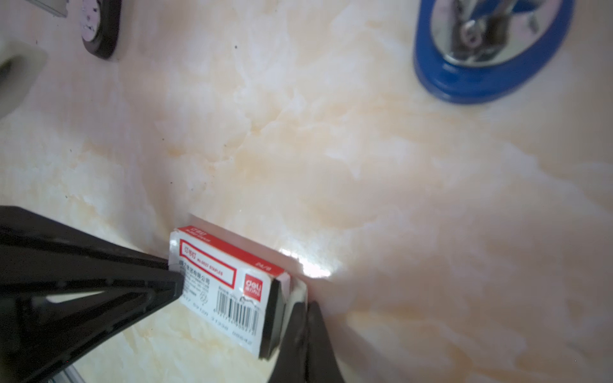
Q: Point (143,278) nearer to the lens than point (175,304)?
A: Yep.
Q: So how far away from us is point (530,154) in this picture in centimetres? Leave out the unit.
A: 6.4
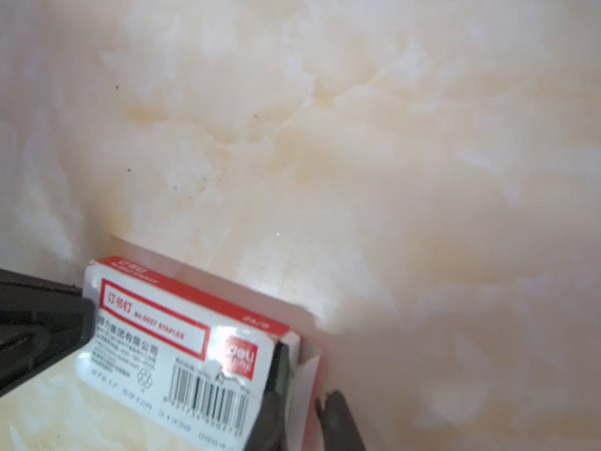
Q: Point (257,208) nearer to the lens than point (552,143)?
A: Nope.
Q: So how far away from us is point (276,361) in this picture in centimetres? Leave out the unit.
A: 10.5
